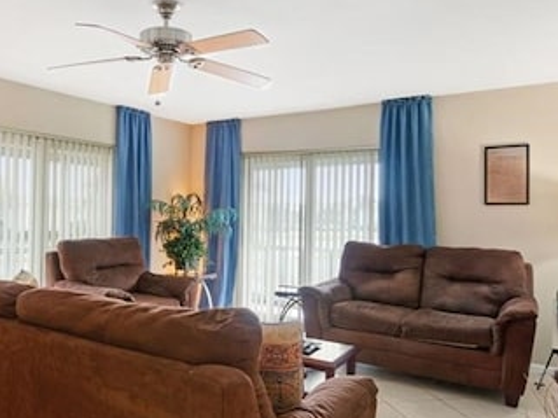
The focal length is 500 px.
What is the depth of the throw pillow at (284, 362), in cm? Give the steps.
Edge pixels: (279, 322), (282, 413)
Physical span ≈ 31.1 cm
Span in the image = sqrt((282 - 279)^2 + (413 - 322)^2) = 91 px
Depth = focal length * physical span / span in the image = 500 * 31.1 / 91 = 170.9 cm
